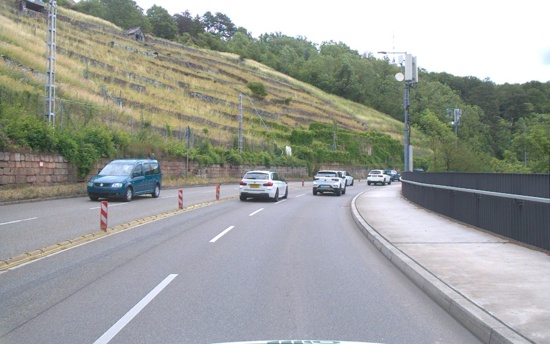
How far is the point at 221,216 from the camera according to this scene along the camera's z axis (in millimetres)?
15396

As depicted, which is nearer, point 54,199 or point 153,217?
point 153,217

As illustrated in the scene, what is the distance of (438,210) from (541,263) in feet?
26.9

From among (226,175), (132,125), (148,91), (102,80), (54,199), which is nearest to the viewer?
(54,199)

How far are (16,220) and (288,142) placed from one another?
54819mm

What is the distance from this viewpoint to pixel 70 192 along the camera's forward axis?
21.1 metres

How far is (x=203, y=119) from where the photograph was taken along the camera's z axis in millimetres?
52718

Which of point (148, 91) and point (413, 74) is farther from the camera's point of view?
point (148, 91)

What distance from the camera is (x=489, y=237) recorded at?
380 inches

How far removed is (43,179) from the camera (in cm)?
2011

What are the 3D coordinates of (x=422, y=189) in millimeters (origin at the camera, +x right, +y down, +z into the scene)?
(5524, 750, 17815)

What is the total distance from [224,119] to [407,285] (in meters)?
57.0

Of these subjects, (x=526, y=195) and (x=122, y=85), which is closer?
(x=526, y=195)

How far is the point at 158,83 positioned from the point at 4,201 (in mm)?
49442

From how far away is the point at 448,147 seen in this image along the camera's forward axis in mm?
45958

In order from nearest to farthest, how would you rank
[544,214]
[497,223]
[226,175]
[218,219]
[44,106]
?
[544,214] → [497,223] → [218,219] → [44,106] → [226,175]

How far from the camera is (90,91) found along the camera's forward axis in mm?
38928

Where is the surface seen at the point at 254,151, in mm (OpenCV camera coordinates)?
(-2830, -1918, 51536)

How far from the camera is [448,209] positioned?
1400 cm

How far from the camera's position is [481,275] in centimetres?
630

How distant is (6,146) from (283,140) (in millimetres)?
50045

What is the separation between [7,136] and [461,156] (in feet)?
134

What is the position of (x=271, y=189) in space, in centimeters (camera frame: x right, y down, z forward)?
(-37, 92, 2163)
